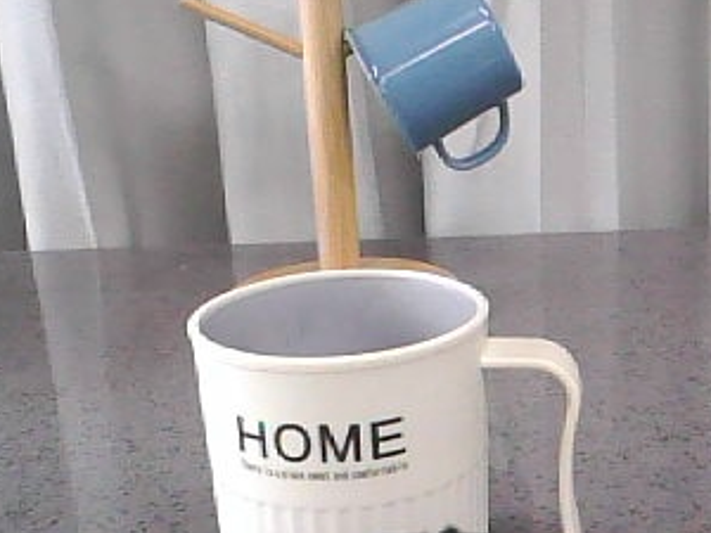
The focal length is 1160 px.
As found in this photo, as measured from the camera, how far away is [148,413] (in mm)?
518

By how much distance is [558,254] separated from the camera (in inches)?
27.87

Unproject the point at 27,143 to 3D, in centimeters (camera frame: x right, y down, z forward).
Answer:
(-21.4, -8.0, 79.2)

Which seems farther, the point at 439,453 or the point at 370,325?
the point at 370,325

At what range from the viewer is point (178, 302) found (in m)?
0.67

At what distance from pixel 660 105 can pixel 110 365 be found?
386 millimetres

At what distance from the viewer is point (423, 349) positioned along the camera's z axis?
293 mm

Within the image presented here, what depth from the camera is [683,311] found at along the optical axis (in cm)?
59.4

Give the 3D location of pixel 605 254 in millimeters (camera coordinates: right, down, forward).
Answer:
(151, -7, 701)

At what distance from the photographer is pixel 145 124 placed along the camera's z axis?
803 millimetres

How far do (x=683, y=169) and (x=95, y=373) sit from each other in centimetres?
40.4

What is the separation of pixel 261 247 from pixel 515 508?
15.88 inches

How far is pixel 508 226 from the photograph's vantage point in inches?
30.13

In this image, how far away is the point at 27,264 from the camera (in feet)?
2.53

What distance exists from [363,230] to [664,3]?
23.8 centimetres

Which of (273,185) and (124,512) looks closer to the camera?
(124,512)
